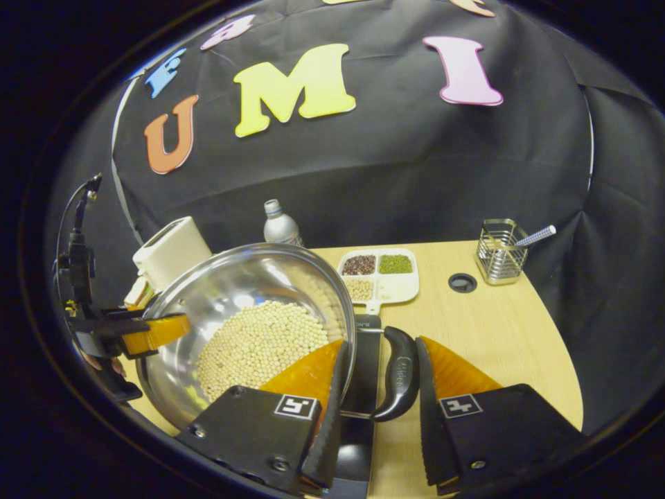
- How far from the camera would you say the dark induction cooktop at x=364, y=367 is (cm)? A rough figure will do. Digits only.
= 23
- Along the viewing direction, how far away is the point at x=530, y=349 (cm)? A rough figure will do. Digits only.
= 19
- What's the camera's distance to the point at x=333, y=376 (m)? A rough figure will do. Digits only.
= 0.09
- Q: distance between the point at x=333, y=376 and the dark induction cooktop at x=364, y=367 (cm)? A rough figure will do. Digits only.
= 16
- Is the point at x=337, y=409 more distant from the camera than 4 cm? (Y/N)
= Y
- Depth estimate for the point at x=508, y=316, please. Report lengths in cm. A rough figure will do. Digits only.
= 25
